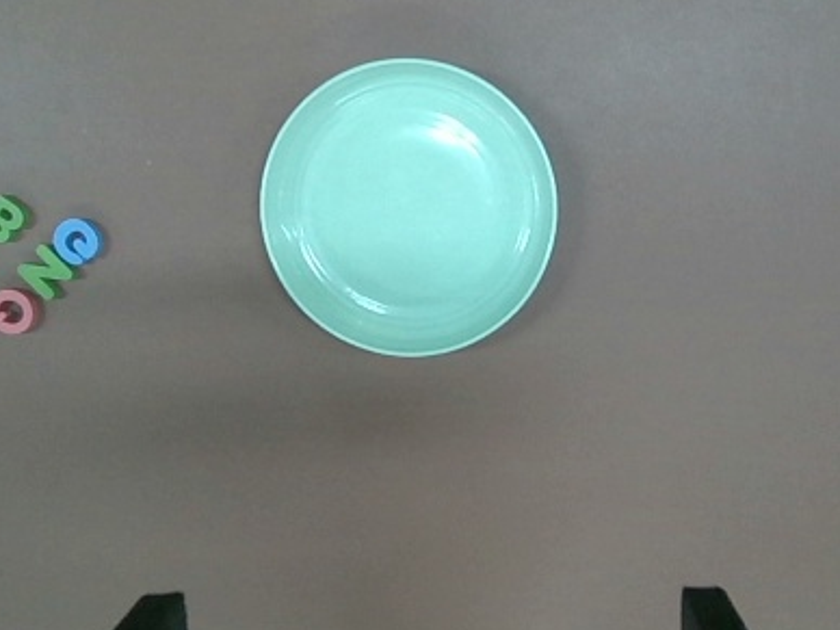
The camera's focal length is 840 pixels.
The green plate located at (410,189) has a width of 19.7 cm.
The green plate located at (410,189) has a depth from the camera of 57.8 cm.
